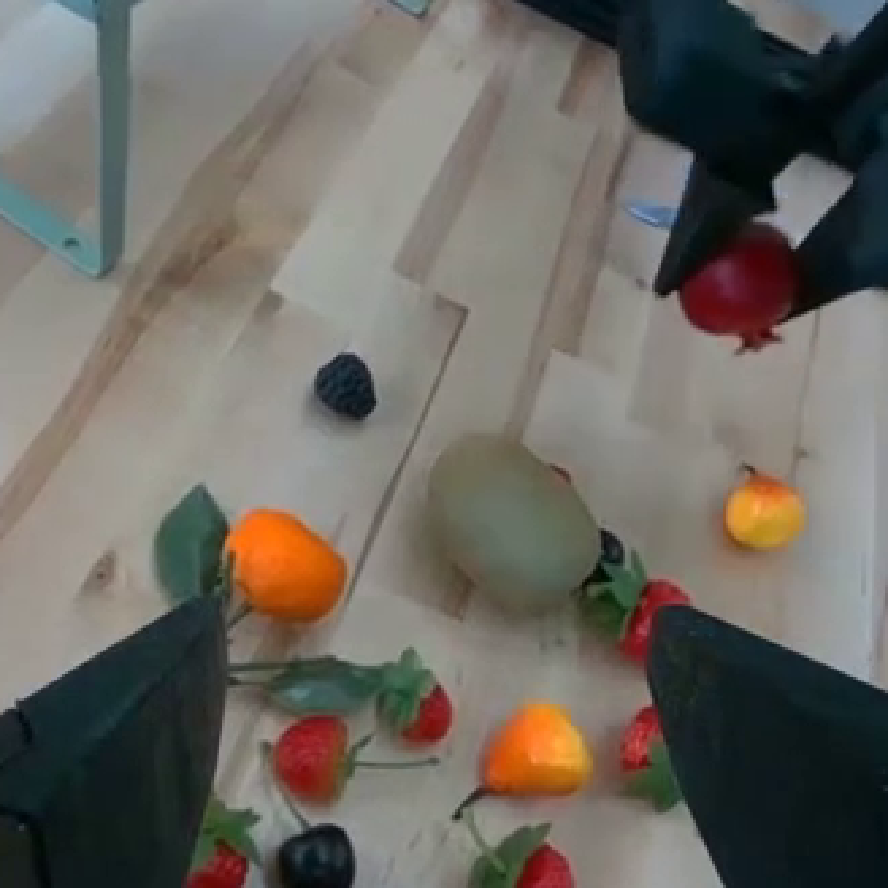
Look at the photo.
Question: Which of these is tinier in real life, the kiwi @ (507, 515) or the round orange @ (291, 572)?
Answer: The round orange

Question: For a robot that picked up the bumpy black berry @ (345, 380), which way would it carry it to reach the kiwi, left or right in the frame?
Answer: Right

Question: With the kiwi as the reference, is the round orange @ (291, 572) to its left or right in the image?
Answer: Left

